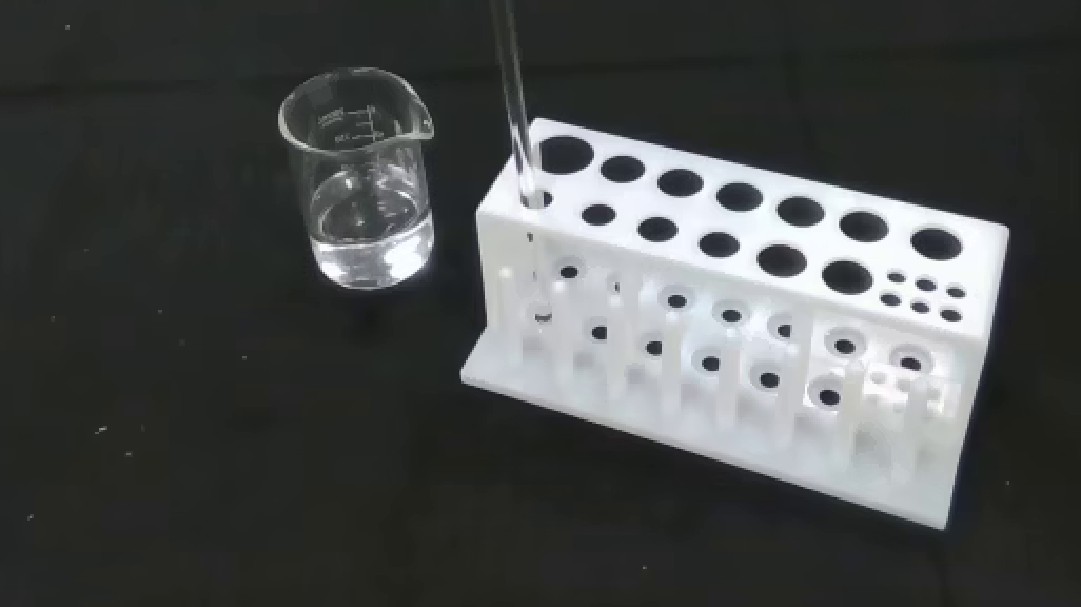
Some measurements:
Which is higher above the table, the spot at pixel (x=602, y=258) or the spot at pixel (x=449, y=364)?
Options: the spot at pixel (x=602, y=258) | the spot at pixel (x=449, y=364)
the spot at pixel (x=602, y=258)

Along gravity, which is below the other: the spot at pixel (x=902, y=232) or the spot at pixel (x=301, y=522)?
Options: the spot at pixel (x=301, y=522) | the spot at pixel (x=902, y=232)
the spot at pixel (x=301, y=522)

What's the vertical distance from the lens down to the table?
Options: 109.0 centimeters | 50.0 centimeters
50.0 centimeters

